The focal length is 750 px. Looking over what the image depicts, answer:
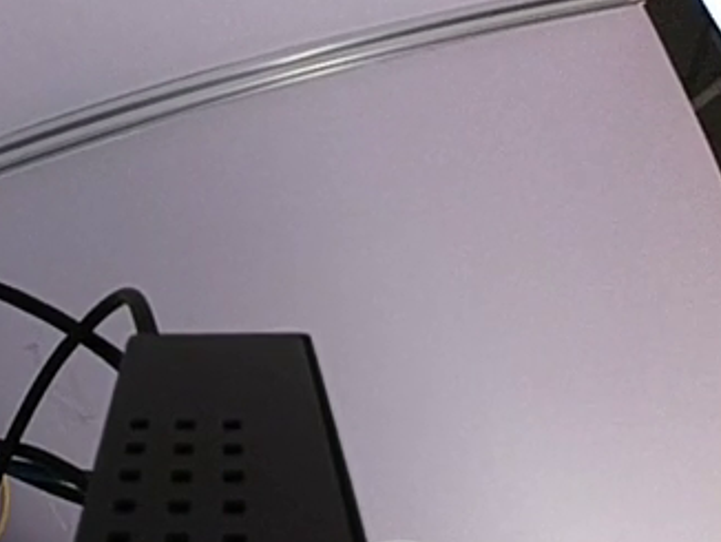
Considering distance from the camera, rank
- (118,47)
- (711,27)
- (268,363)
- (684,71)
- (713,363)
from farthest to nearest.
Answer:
(684,71) > (711,27) > (713,363) > (118,47) > (268,363)

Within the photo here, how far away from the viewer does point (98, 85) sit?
0.713 meters

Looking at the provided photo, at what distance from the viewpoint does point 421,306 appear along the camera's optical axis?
79.9 cm

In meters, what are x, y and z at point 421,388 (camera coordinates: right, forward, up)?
(0.064, 0.778, -0.121)

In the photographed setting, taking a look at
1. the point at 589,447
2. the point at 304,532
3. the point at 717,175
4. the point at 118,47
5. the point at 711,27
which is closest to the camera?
the point at 304,532

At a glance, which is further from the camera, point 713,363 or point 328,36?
point 713,363

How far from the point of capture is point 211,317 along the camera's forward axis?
0.748 m

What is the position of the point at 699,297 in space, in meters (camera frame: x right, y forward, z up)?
(0.424, 0.879, -0.027)

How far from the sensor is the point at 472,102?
2.853 feet

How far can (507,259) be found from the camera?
2.733 ft

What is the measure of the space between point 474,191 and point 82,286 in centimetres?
43.9

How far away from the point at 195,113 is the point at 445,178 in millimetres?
284

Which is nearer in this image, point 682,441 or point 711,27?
point 682,441

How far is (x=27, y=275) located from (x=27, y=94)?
18.8 cm

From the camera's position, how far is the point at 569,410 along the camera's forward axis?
80.9 cm

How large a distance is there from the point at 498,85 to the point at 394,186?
194mm

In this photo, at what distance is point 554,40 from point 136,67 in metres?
0.519

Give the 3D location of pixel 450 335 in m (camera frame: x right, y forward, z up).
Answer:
(0.096, 0.799, -0.067)

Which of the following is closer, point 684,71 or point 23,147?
point 23,147

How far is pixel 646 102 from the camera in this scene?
927mm

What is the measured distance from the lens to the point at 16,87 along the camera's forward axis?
64.9 centimetres

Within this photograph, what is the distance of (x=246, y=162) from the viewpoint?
2.606 ft

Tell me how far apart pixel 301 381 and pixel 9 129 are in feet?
2.416
